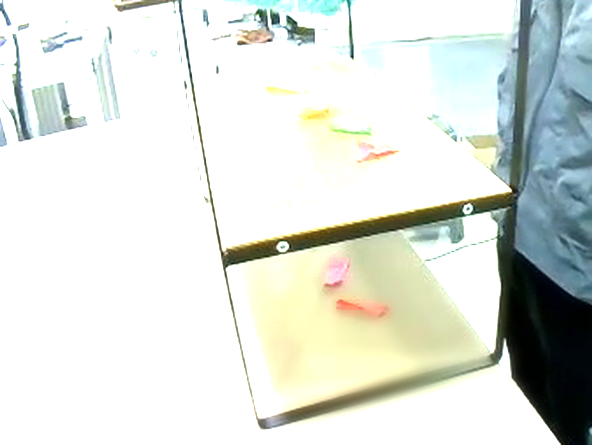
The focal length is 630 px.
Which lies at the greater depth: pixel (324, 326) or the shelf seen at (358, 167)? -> pixel (324, 326)
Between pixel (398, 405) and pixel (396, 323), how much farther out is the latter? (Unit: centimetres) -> 9.1 centimeters
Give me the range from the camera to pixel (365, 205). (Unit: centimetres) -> 41.9 centimeters
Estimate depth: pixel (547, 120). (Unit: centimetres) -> 61.0 centimeters
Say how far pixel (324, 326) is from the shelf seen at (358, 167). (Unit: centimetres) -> 17.0 centimeters
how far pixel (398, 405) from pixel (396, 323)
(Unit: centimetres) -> 10.5 centimeters
